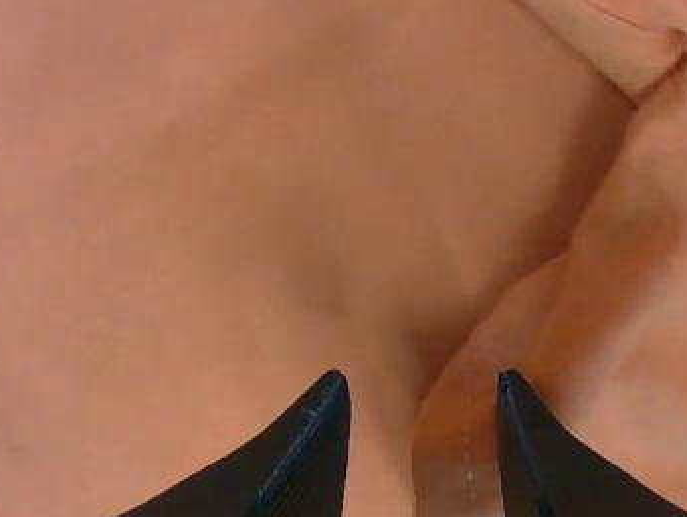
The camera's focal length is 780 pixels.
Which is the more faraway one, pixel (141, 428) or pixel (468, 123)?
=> Pixel (141, 428).
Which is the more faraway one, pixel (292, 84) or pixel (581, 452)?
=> Pixel (292, 84).
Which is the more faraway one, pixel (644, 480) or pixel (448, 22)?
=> Pixel (644, 480).
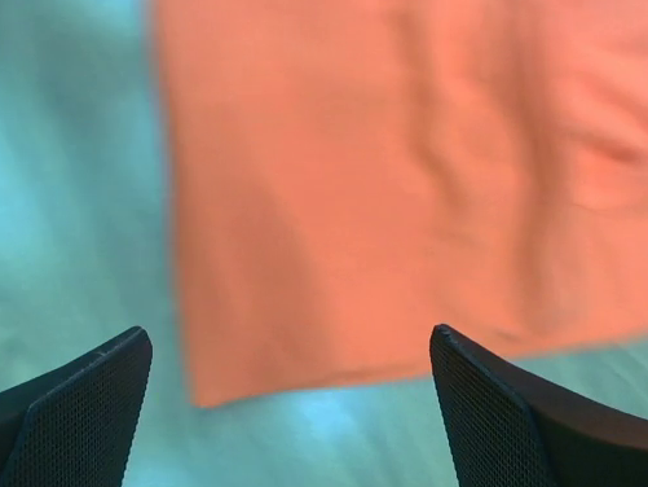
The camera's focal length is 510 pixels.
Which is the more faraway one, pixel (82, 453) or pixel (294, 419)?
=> Pixel (294, 419).
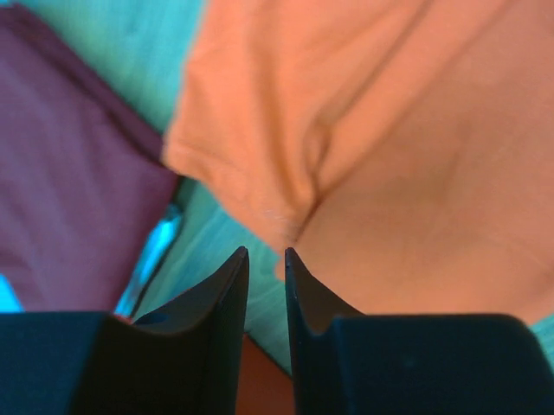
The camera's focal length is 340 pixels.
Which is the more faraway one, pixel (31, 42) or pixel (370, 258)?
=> Pixel (31, 42).
